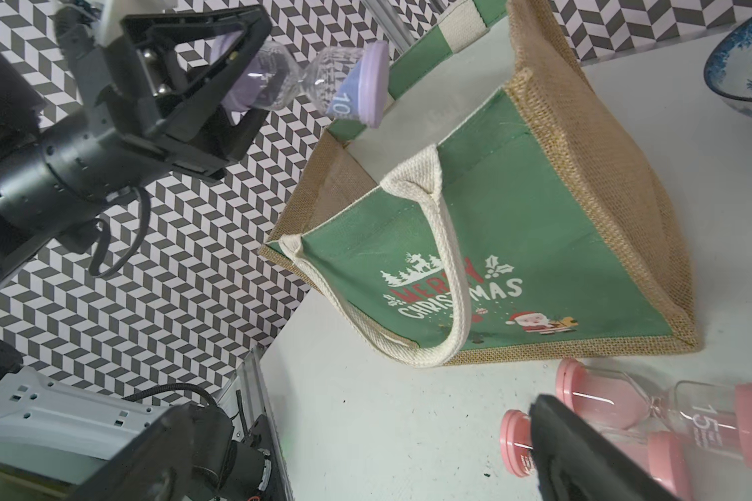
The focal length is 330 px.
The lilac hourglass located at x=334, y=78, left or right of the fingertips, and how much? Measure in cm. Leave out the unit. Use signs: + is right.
-0.5

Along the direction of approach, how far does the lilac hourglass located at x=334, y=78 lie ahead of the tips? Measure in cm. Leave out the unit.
17.8

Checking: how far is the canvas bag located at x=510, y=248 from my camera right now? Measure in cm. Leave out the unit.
21.5

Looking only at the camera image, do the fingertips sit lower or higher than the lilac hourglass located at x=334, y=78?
lower

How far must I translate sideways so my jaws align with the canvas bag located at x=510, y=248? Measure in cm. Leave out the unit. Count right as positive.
10.9

